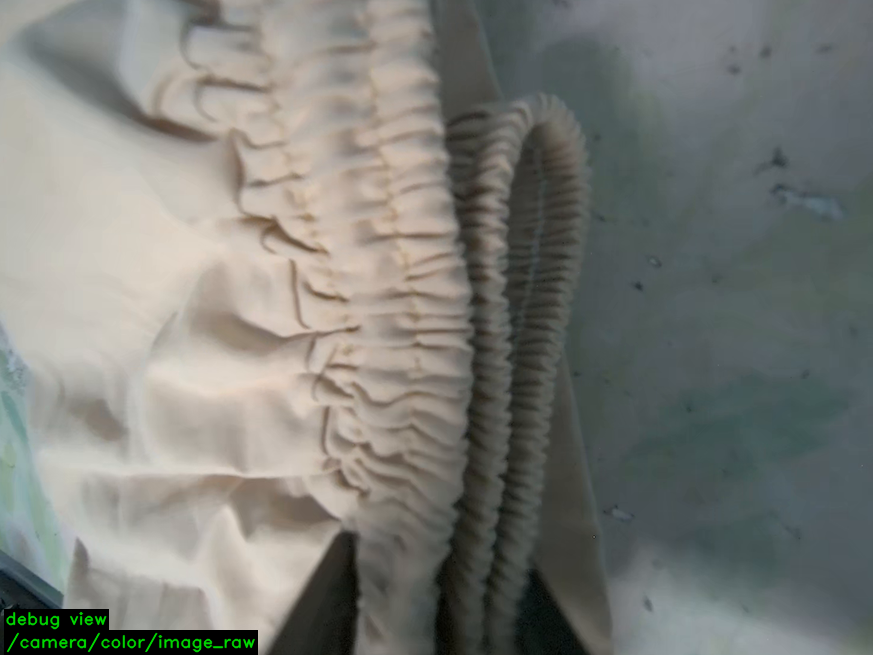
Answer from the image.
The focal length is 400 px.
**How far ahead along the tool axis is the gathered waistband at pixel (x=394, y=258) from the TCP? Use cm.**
0.5

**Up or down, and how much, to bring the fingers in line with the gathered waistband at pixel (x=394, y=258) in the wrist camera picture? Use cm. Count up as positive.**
6.5

